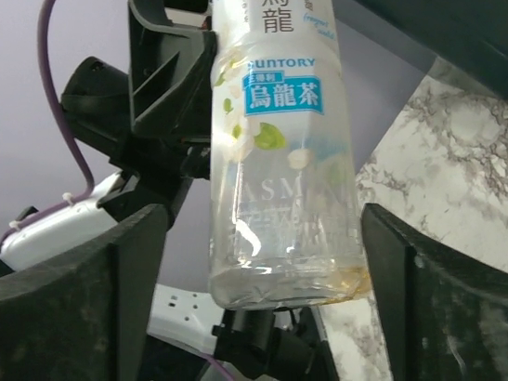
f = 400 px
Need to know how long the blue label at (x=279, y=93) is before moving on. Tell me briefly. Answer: Best guess, 1.1 inches.
